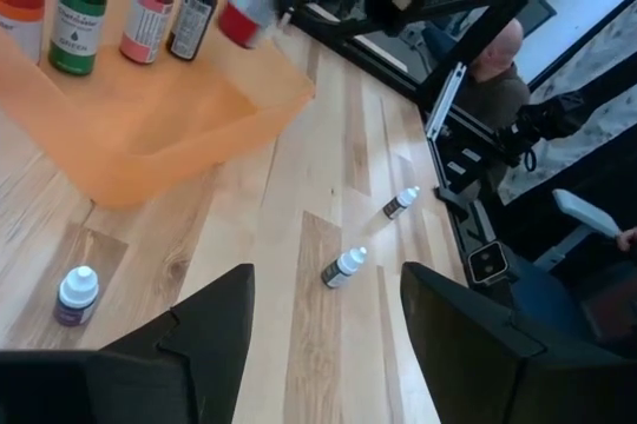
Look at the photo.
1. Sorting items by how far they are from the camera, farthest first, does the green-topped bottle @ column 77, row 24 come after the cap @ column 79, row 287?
no
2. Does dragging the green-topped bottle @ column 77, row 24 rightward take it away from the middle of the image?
no
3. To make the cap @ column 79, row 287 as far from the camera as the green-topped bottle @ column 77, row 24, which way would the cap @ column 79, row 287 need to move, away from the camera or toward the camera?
away from the camera
